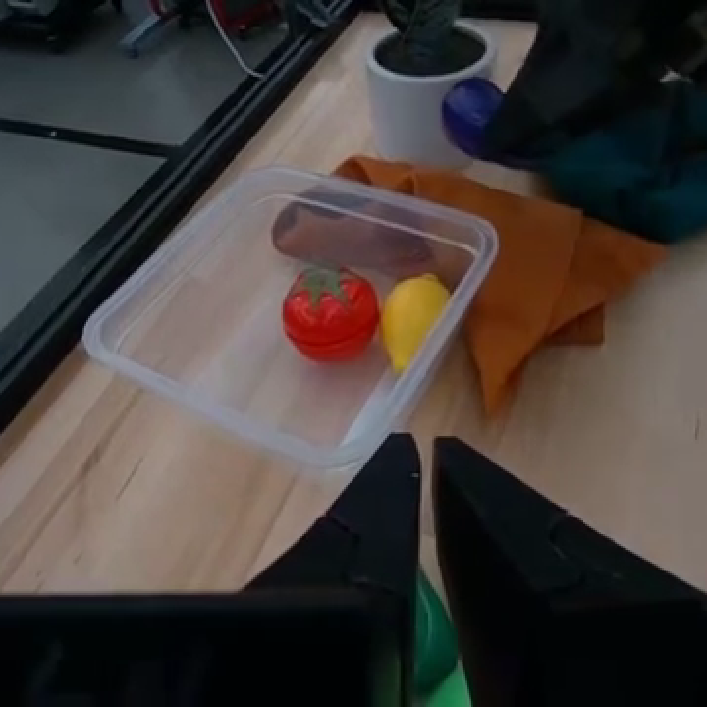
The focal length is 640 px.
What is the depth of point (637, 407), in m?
0.337
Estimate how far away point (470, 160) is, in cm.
48.2
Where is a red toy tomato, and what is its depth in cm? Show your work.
Location: (330, 313)
Endpoints: (281, 316), (378, 316)
Size in pixels = 378 − 281 = 97 px
Actual size ≈ 5.2 cm
Depth = focal length × actual size ÷ size in pixels = 640 × 5.2 ÷ 97 = 34.3 cm
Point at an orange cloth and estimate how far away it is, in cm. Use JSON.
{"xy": [550, 266], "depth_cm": 33.8}
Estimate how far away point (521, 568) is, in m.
0.064
